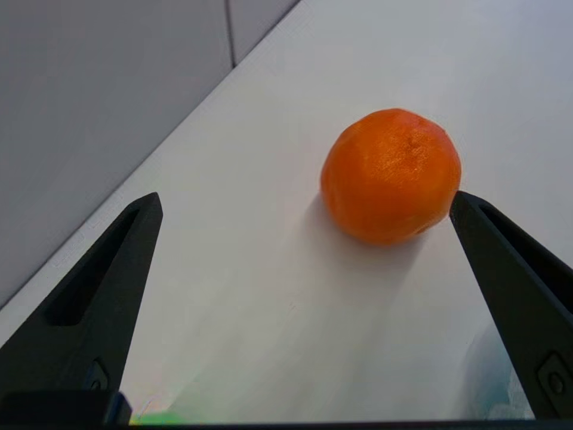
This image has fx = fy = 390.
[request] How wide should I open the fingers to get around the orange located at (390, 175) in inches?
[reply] A gripper closing on the orange located at (390, 175) needs an opening of about 3.0in.
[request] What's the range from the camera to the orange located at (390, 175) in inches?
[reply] The estimated depth of the orange located at (390, 175) from the camera is 7.5in.
